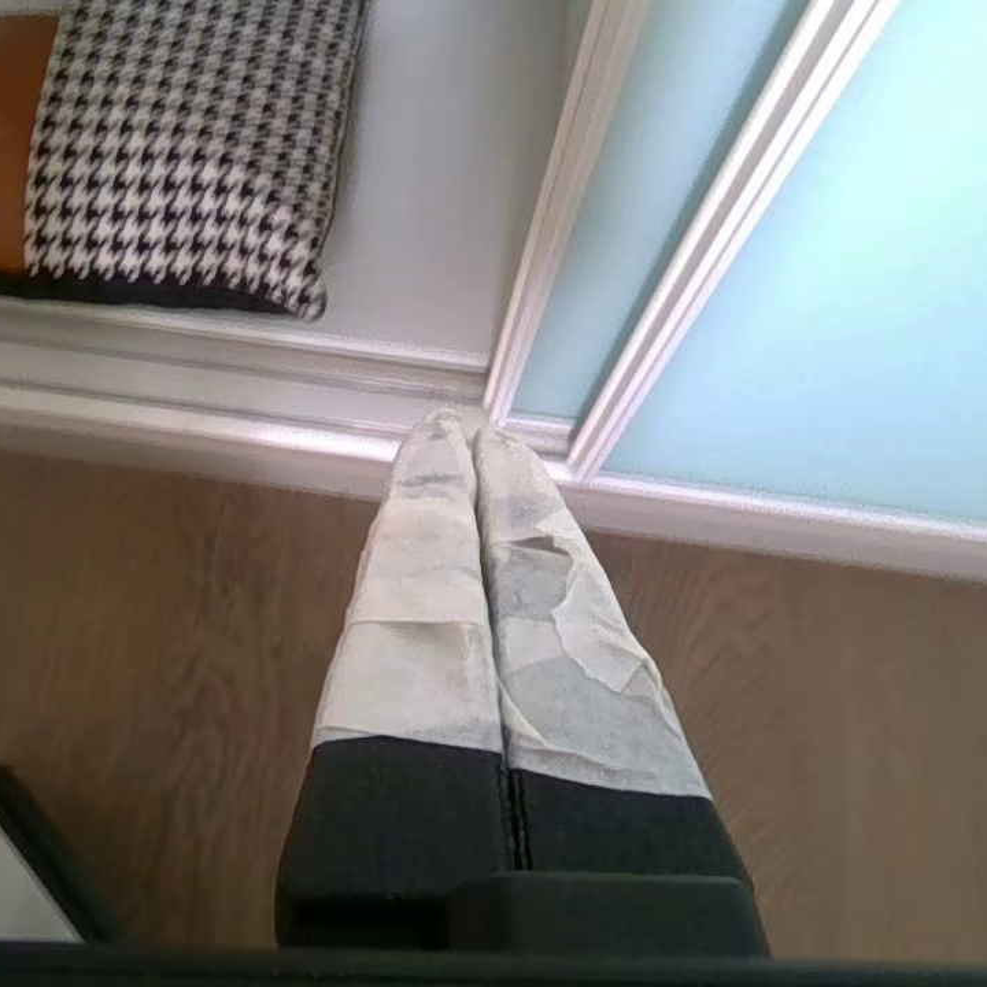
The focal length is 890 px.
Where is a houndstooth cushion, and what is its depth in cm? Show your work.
Position in the image: (188, 135)
Edges: (35, 128), (337, 159)
Size in pixels = sqrt((337 - 35)^2 + (159 - 128)^2) = 304 px
Physical size: about 22.8 cm
Depth = focal length * physical size / size in pixels = 890 * 22.8 / 304 = 66.8 cm
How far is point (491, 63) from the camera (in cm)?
85.1
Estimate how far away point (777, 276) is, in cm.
45.4
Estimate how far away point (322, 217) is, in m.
0.674
